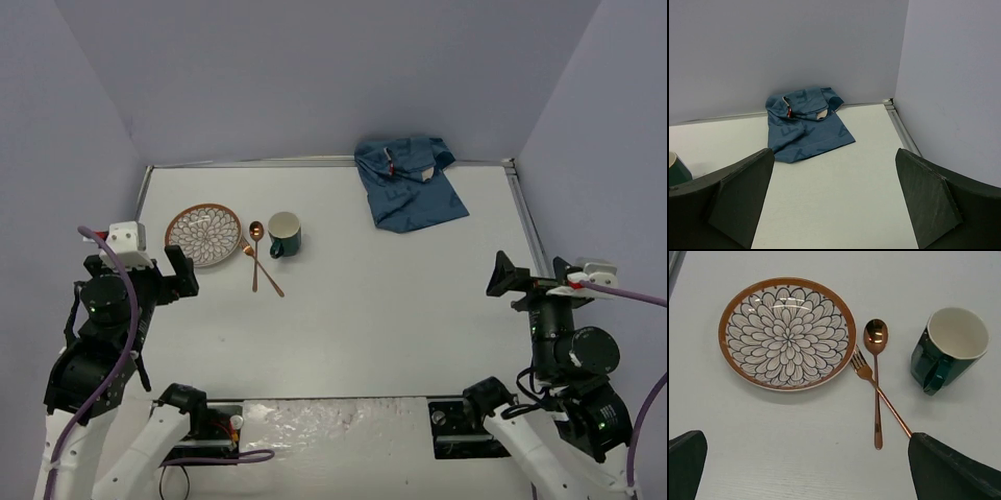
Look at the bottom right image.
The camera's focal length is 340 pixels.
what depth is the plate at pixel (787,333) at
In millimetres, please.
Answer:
About 547 millimetres.
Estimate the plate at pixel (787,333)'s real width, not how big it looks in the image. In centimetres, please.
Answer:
About 20.3 centimetres.
